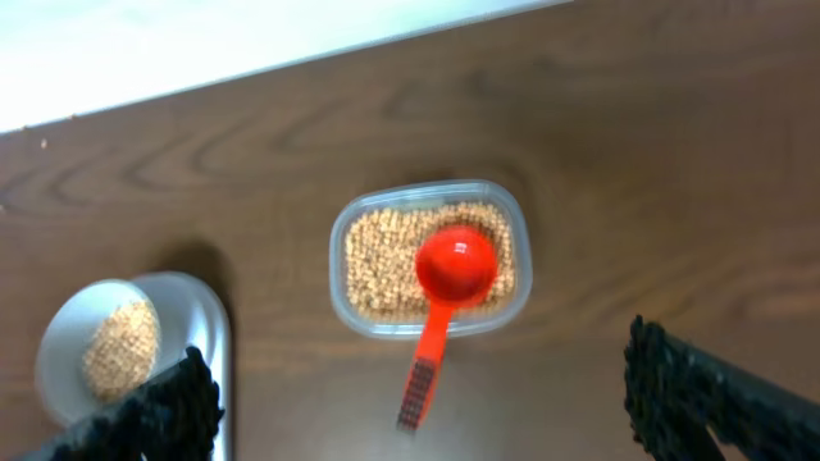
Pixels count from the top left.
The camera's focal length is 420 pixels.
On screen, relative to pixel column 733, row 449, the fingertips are higher.
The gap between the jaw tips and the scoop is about 251 millimeters.
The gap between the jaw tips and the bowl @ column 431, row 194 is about 263 millimeters.
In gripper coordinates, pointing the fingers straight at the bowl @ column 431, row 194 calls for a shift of 19 millimeters right and 48 millimeters down.
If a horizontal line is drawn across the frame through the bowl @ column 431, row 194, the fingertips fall below it.
